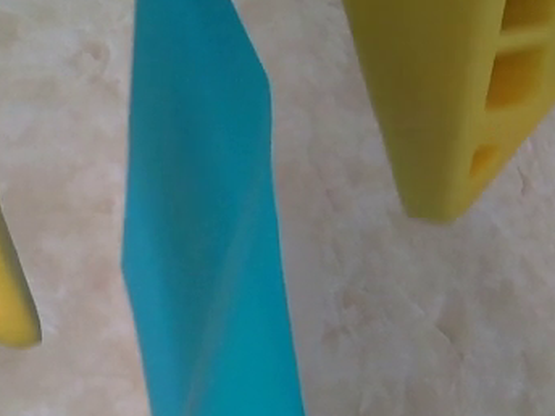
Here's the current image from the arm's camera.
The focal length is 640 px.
Who is nearer to the camera, pixel (396, 171) or pixel (439, 361)?
Answer:
Pixel (396, 171).
Is pixel (120, 41) or is pixel (357, 100) the farther one from the camera?
Answer:
Pixel (357, 100).
distance from camera to pixel (344, 34)?
Answer:
Around 20.4 inches.
